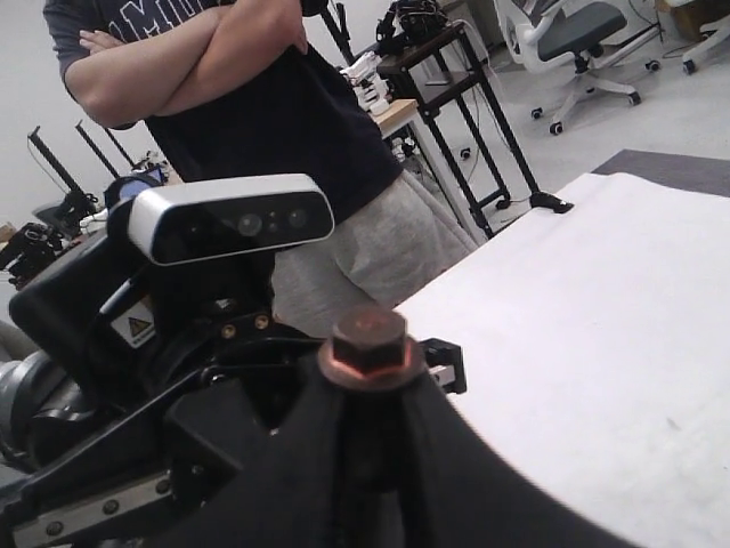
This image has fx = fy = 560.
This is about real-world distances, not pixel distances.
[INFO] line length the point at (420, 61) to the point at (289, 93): 126.3 centimetres.
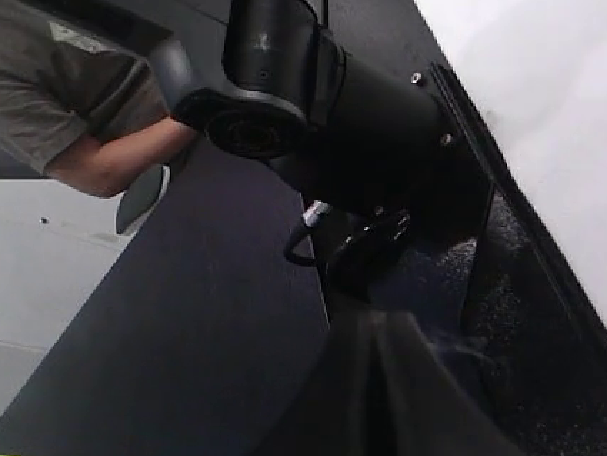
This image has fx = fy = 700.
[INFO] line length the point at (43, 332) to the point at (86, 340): 107.8 centimetres.
